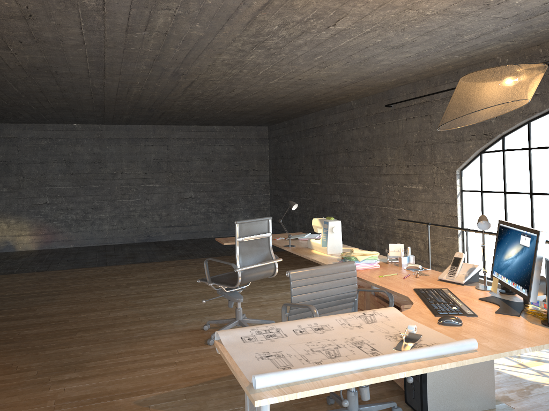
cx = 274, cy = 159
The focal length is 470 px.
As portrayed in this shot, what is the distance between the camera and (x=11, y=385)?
3.20 metres

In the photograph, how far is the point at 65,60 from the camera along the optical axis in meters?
4.49

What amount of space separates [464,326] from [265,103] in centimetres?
589

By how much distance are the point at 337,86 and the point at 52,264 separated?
5.63 metres

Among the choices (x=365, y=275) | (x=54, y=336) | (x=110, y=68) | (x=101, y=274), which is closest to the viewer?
(x=365, y=275)

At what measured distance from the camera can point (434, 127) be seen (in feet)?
18.7

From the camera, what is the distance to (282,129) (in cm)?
1054

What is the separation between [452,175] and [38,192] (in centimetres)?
815

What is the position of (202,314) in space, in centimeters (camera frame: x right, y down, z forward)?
(-71, 155, 470)

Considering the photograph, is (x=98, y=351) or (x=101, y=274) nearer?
(x=98, y=351)

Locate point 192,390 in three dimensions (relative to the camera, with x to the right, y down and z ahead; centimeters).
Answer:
(-53, 150, 306)

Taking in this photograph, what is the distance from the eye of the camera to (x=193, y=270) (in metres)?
6.88

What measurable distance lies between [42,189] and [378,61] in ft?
25.6

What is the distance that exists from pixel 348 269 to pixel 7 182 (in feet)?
29.3

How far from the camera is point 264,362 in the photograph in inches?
65.7

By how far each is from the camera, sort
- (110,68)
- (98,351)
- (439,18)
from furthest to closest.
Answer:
(110,68) → (98,351) → (439,18)

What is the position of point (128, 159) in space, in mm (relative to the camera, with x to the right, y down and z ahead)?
(-3190, 3, 10372)

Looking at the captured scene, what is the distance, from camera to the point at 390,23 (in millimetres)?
3603

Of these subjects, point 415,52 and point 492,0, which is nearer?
point 492,0

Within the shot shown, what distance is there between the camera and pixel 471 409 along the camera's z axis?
2.71m

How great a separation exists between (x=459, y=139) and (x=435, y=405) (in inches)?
131

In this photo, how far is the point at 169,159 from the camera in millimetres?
10671

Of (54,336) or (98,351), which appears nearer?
(98,351)
